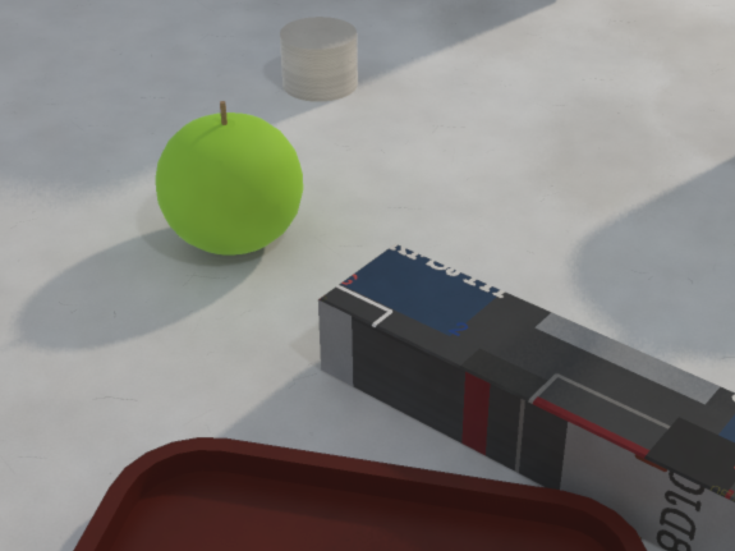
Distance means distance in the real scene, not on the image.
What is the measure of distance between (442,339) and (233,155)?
0.130m

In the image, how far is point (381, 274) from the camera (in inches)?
18.18

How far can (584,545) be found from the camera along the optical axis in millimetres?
393

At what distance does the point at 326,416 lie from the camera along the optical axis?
450 millimetres

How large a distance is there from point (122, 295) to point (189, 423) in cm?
8.8

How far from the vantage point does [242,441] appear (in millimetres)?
421

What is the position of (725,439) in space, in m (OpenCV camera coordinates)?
(0.115, 0.053, 0.386)

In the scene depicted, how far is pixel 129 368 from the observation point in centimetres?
47.4

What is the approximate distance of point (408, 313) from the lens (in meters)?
0.441

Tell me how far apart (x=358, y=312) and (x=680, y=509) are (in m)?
0.134

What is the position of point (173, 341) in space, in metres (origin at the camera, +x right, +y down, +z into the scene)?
(-0.078, 0.027, 0.487)

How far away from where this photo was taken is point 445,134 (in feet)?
2.040

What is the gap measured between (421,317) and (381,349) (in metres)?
0.019

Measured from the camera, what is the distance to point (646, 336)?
486mm

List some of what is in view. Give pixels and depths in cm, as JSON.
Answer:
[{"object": "cylinder", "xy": [318, 59], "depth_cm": 63.7}, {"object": "box", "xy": [598, 421], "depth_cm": 39.4}]
